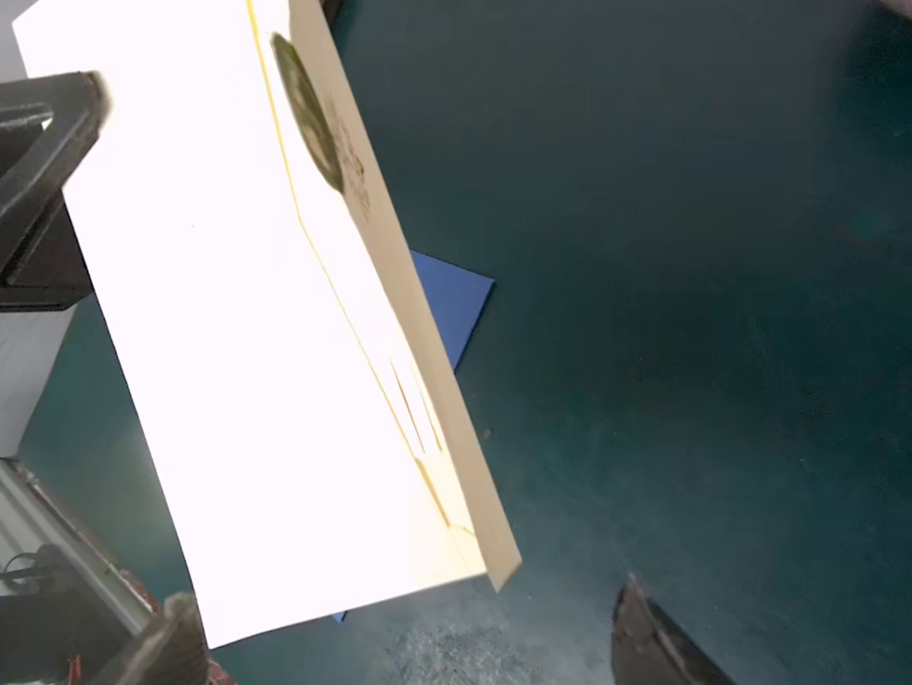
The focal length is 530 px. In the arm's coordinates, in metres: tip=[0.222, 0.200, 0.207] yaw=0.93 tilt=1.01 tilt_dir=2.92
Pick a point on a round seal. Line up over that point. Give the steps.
Round seal: pixel (306, 99)
Going straight down, the gripper lands at: (632, 600)
Error right in the image ≈ -0.025 m
Error up in the image ≈ 0.124 m
Image right, in the arm's axes = (cos(yaw), sin(yaw)) = (cos(0.93), sin(0.93)) = (0.598, 0.802)
Image up, in the arm's axes = (-sin(yaw), cos(yaw)) = (-0.802, 0.598)
Move = error right × image right + error up × image up = -0.025 × (0.598, 0.802) + 0.124 × (-0.802, 0.598) = (-0.114, 0.054) m
New position = tip + move = (0.222, 0.200) + (-0.114, 0.054) = (0.108, 0.254) m
Distance to move = √((-0.114)² + 0.054²) = 0.126 m
Lined up to begin with (within 0.02 m)? 0.126 ≥ 0.02, so no
